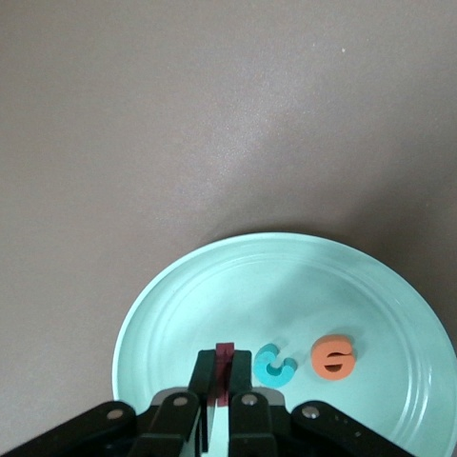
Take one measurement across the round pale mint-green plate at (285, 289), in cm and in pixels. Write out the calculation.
Actual size ~ 17.5 cm
Edge pixels: (132, 309), (456, 360)
Size in the image = sqrt((456 - 132)**2 + (360 - 309)**2) = 328 px
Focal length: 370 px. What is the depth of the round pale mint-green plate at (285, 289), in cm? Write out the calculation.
Distance from the camera = focal length * actual size / size in the image = 370 * 17.5 / 328 = 19.7 cm
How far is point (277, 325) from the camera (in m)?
0.22
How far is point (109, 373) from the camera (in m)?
0.25
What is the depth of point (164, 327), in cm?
22.3
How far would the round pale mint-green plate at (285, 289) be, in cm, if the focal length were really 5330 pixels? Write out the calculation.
Distance from the camera = focal length * actual size / size in the image = 5330 * 17.5 / 328 = 284.4 cm
